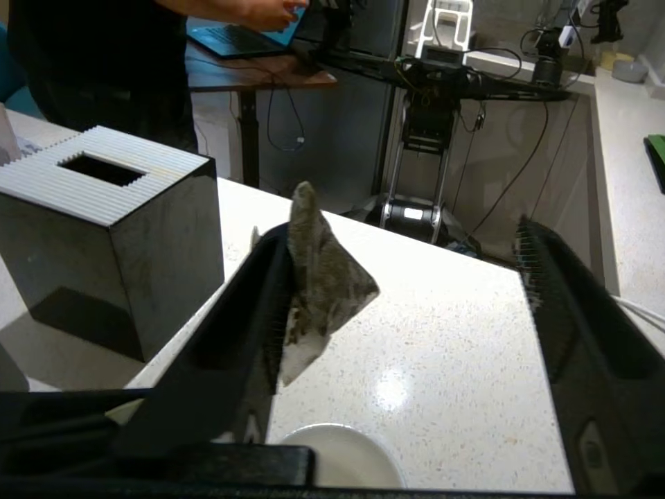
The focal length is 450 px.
What depth does the camera see the tissue box at column 98, row 236 at?
(A) 18.2 centimetres (B) 34.6 centimetres (C) 65.7 centimetres (D) 9.6 centimetres
B
Compute the depth of the surface at column 216, row 364 in camera coordinates.
(A) 7.9 centimetres (B) 13.5 centimetres
A
When you look at this picture and think about how far things are from the camera, which would you say is nearer, the surface at column 372, row 434 or the surface at column 255, row 362?
(A) the surface at column 372, row 434 (B) the surface at column 255, row 362
B
